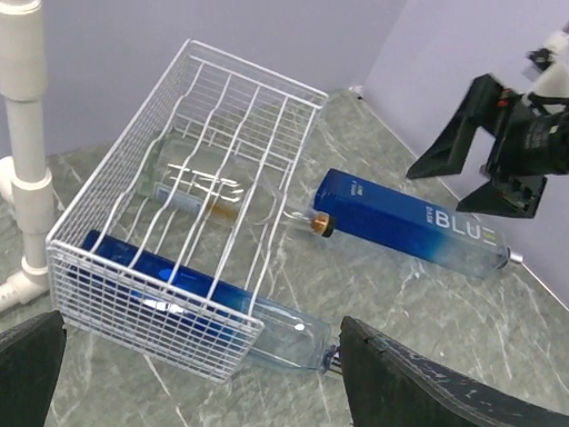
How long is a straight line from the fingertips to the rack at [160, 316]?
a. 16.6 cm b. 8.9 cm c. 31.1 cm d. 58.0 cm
c.
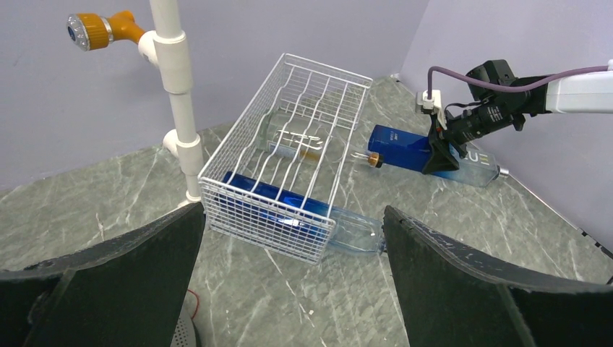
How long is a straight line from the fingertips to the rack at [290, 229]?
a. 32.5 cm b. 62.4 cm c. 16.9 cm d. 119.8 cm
a.
